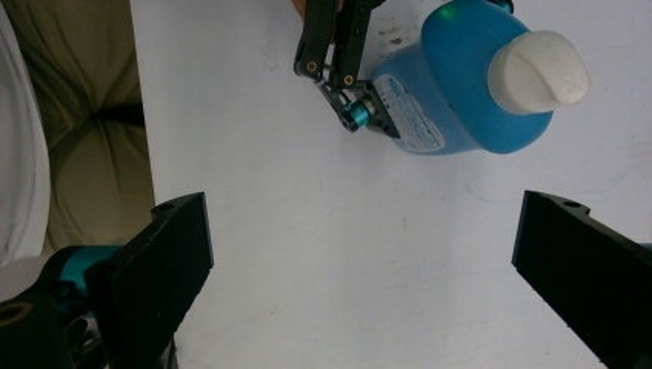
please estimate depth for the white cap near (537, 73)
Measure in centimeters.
Approx. 13.1 cm.
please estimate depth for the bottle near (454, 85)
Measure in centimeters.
Approx. 16.2 cm.
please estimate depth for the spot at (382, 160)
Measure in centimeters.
Approx. 32.5 cm.
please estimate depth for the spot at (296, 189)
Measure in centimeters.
Approx. 32.3 cm.
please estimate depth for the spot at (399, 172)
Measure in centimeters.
Approx. 32.8 cm.
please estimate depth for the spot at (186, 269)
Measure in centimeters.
Approx. 8.6 cm.
